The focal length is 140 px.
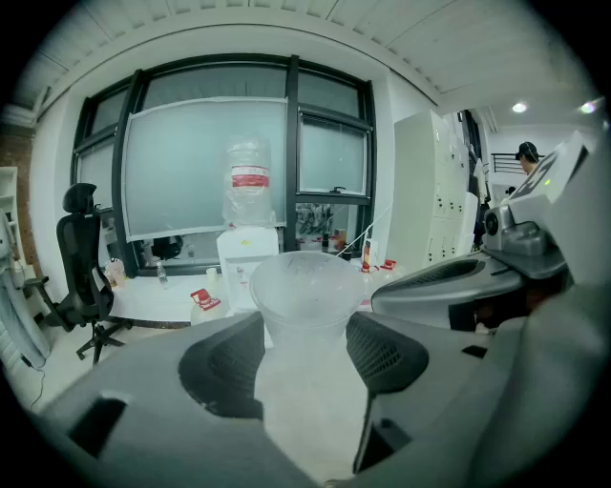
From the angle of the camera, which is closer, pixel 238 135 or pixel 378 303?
pixel 378 303

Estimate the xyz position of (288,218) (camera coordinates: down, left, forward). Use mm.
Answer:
(-209, 153, 1253)

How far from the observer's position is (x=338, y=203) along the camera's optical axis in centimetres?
139.0

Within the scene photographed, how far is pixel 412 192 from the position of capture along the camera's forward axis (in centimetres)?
102.8

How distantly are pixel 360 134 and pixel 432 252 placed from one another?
139.9 cm

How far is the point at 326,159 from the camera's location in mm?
1282

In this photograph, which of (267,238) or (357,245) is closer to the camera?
(267,238)

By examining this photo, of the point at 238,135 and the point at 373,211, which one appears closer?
the point at 238,135

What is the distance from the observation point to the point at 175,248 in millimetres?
1138

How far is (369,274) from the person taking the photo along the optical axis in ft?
3.82

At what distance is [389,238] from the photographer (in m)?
1.33

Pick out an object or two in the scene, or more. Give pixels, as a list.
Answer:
- translucent frosted plastic cup [304, 296]

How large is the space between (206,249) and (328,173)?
1.40 metres

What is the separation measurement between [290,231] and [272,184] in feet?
1.47

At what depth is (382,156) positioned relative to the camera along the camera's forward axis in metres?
1.29

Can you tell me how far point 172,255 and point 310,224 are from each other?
62.12 inches

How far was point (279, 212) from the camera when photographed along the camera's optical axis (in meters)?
1.29

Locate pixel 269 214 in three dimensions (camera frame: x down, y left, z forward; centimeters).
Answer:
(-15.1, 20.0, 77.1)
